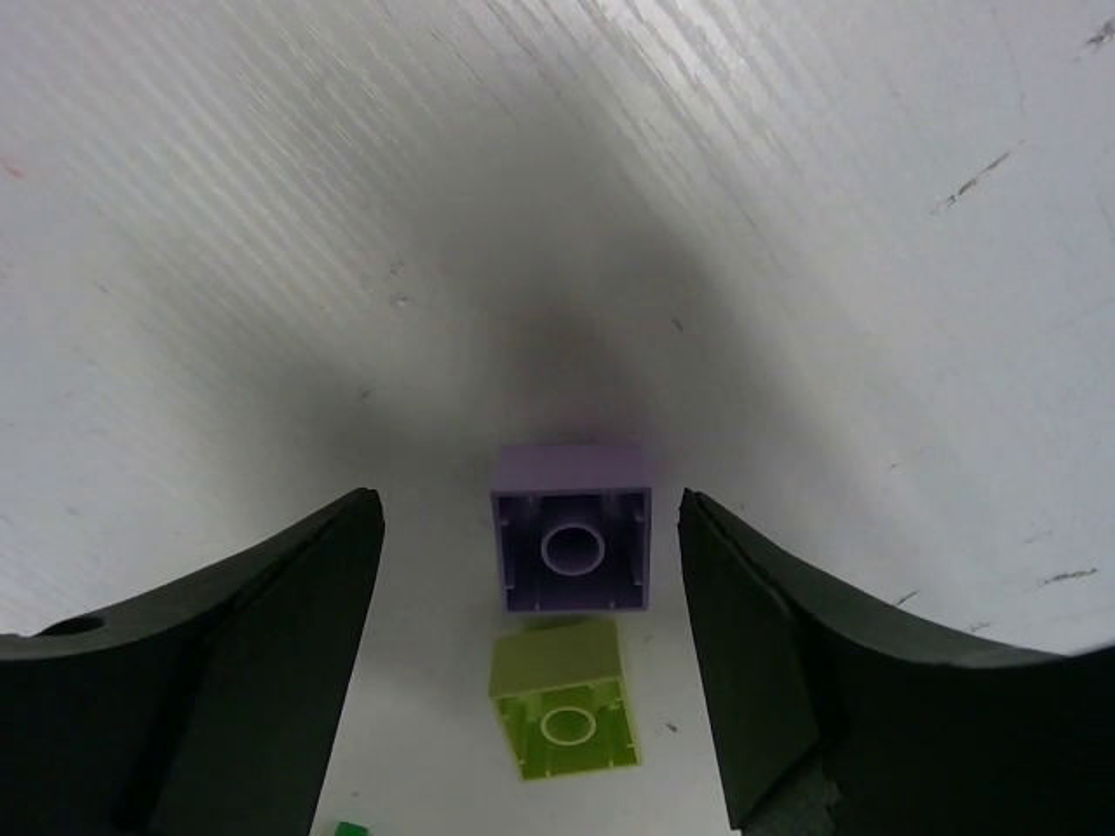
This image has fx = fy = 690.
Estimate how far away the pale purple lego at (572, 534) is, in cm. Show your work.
Real span ≈ 3.5 cm
Edge pixels: (570, 446), (574, 610)
Apparent span = √((574 - 570)² + (610 - 446)²) = 164 px
Distance = focal length × real span / apparent span = 690 × 3.5 / 164 = 14.7 cm
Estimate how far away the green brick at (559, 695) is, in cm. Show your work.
Real span ≈ 3.5 cm
Edge pixels: (548, 629), (572, 772)
Apparent span = √((572 - 548)² + (772 - 629)²) = 145 px
Distance = focal length × real span / apparent span = 690 × 3.5 / 145 = 16.7 cm
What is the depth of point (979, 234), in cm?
13.4
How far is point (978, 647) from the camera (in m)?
0.069
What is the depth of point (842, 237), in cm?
13.4
